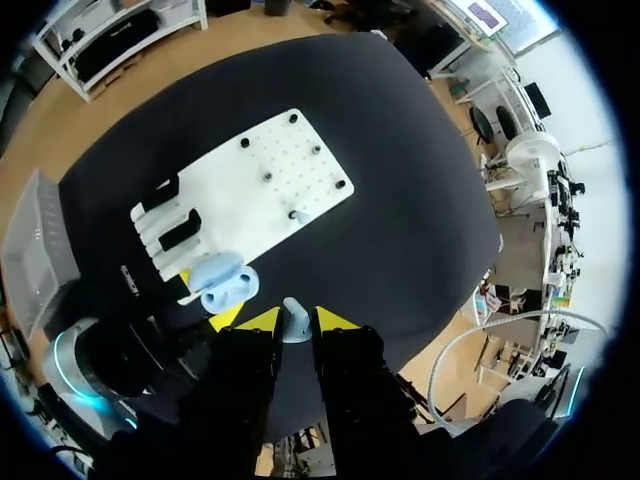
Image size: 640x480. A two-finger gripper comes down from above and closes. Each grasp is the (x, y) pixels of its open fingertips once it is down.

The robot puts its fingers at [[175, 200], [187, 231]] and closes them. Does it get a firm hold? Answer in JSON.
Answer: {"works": false, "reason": "finger_hits_object"}

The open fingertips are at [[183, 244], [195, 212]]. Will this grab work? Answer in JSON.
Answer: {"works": false, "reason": "too_narrow"}

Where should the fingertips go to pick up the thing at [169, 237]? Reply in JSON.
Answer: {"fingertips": [[177, 218], [193, 246]]}

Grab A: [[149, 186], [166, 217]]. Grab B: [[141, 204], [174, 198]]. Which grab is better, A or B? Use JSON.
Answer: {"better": "A", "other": "finger_hits_object"}

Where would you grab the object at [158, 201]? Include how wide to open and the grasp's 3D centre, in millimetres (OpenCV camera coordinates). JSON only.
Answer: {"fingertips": [[160, 182], [170, 207]], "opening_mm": 42, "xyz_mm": [-188, -52, 234]}

